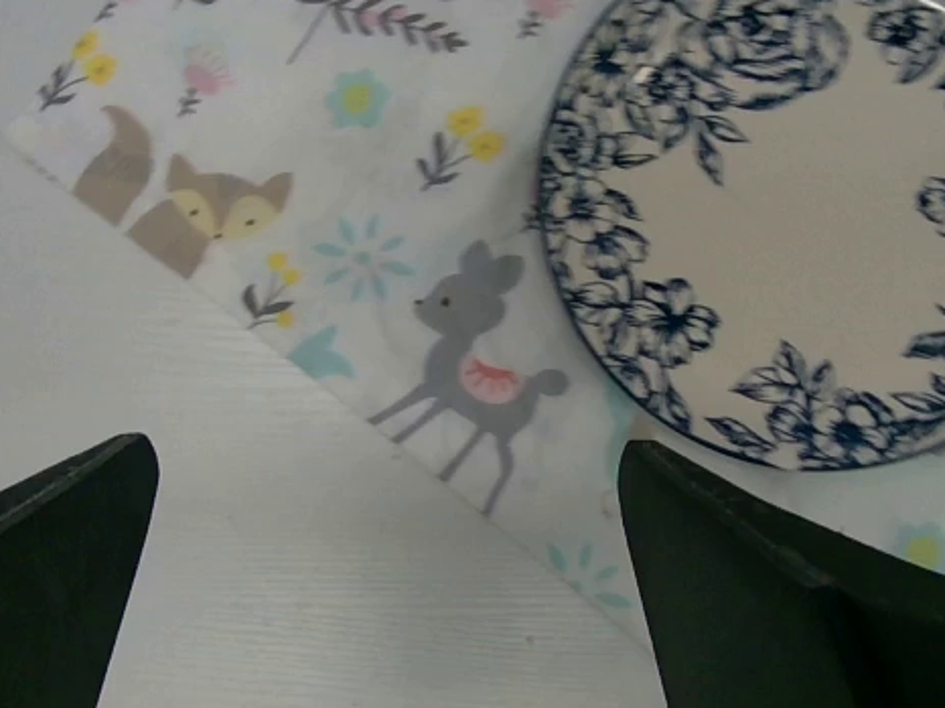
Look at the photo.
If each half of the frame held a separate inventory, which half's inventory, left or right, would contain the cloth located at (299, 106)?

left

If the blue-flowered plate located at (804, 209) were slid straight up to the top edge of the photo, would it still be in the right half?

yes

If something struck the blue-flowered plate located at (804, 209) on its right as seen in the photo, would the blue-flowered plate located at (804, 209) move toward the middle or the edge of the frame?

the middle

